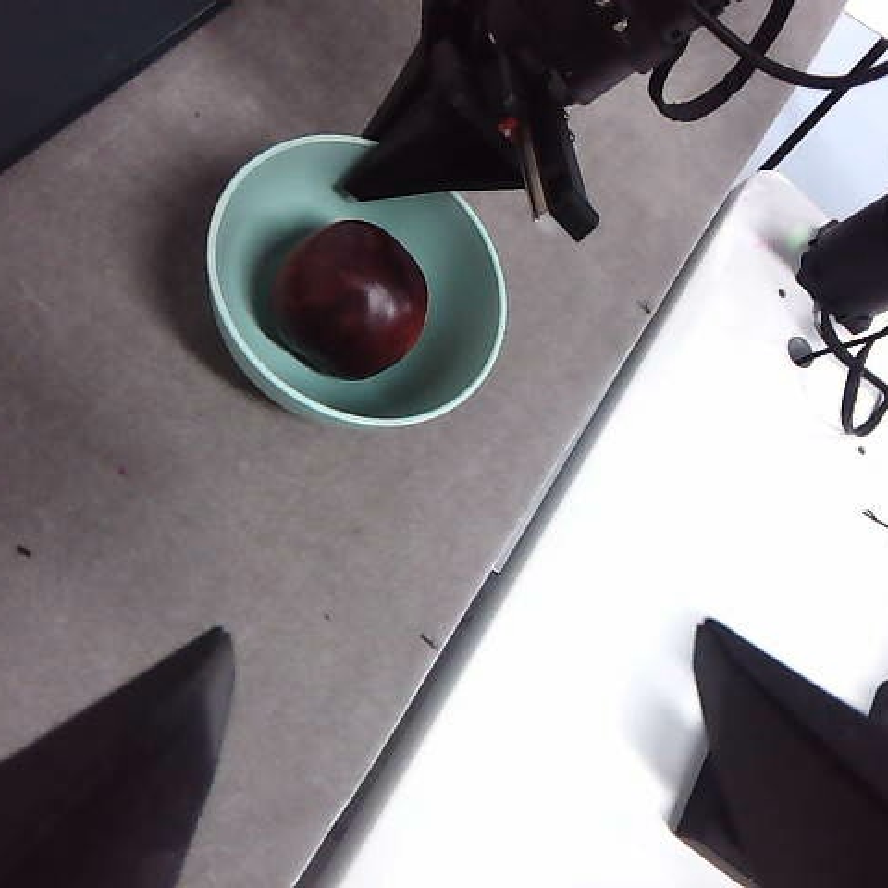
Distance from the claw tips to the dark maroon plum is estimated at 21.5 centimeters.
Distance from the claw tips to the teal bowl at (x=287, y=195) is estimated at 26.8 centimeters.
